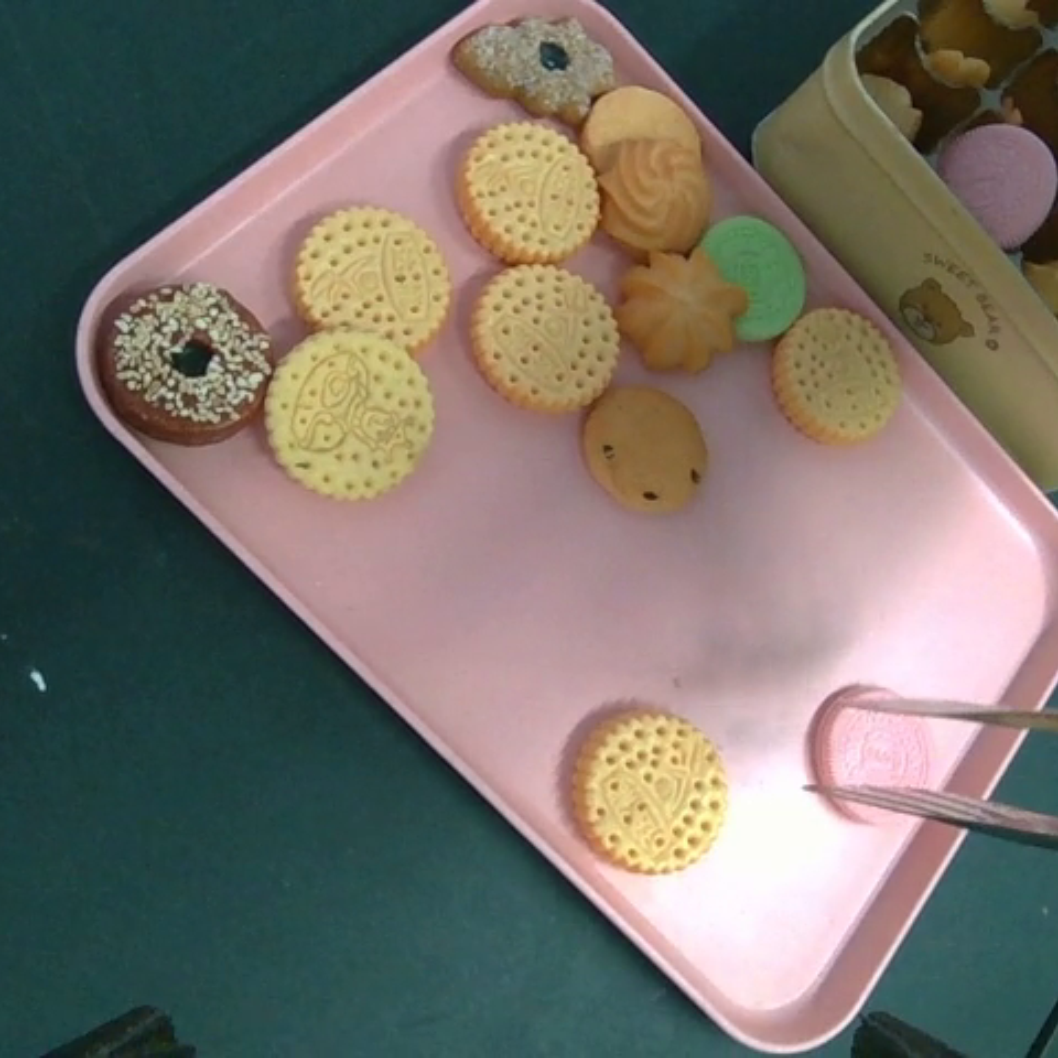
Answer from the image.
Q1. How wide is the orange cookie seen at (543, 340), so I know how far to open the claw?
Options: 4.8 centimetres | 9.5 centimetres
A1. 4.8 centimetres

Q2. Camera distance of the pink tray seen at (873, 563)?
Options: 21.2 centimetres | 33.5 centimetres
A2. 33.5 centimetres

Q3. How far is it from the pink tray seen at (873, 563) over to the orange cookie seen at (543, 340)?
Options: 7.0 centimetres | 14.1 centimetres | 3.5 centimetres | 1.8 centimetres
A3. 14.1 centimetres

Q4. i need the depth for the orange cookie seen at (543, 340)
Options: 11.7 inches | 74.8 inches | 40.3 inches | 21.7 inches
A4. 11.7 inches

